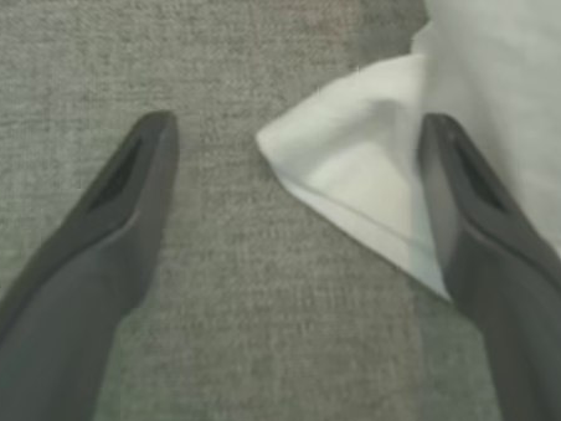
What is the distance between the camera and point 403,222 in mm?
99

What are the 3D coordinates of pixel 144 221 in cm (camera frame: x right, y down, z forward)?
(-1.8, 0.1, 8.4)

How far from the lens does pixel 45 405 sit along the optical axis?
69 millimetres

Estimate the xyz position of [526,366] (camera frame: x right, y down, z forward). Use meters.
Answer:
(0.028, 0.018, 0.073)

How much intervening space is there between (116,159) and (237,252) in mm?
24

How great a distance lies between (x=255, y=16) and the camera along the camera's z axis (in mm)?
107

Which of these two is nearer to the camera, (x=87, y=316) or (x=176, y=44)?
(x=87, y=316)

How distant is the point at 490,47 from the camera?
0.09m

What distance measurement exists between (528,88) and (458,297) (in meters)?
0.03

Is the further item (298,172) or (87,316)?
(298,172)

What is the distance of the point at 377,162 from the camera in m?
0.10

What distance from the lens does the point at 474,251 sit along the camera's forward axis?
0.08 m

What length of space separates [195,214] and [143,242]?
1.5 cm

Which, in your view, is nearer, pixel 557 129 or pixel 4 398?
pixel 4 398

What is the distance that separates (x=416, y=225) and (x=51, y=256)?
0.06 metres

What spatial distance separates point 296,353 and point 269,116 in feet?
0.12

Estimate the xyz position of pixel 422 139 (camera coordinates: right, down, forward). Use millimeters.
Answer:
(23, -11, 99)

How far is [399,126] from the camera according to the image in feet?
0.33

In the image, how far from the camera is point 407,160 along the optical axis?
101 mm

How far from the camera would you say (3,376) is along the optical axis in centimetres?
6.6

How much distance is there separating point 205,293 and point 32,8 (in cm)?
5.9
